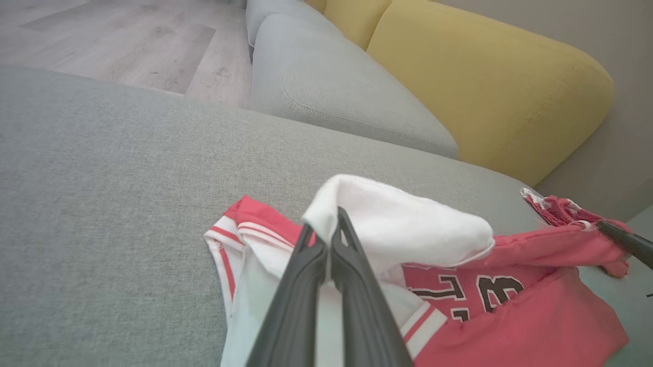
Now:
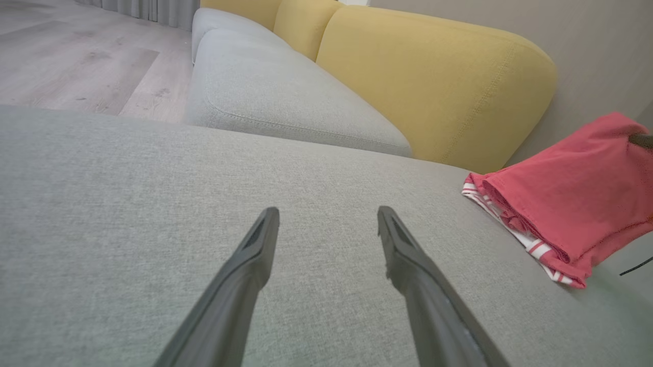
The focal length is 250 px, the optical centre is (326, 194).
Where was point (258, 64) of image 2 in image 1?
[324, 57]
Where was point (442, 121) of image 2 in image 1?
[492, 127]
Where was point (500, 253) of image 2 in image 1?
hidden
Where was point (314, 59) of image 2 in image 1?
[365, 48]
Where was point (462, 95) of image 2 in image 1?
[516, 105]
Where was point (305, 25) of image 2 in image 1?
[359, 12]
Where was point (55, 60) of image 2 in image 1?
[128, 32]
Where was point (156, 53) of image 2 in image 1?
[213, 30]
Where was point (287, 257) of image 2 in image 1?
hidden
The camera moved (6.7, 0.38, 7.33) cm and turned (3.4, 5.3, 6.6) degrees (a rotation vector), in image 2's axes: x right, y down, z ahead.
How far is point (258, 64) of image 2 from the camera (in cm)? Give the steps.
In image 1: (324, 57)
Lens distortion: small
With the camera's turn undone = (324, 57) rotated by (-3.4, -5.3, -6.6) degrees = (287, 77)
Shift in x = 287 - 258 = 29 px
Pixels from centre = 287 - 326 = -39 px
Depth = (focal length * move right - pixels from centre * move ahead) / shift = (250 * 6.7 - (-39) * 7.33) / 29 = (1675 - (-285.87)) / 29 = 1960.87 / 29 = 67.6 cm
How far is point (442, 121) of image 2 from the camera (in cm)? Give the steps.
In image 1: (492, 127)
Lens distortion: small
With the camera's turn undone = (492, 127) rotated by (-3.4, -5.3, -6.6) degrees = (451, 130)
Shift in x = 451 - 442 = 9 px, too small to triangulate
Estimated depth: about 68.4 cm
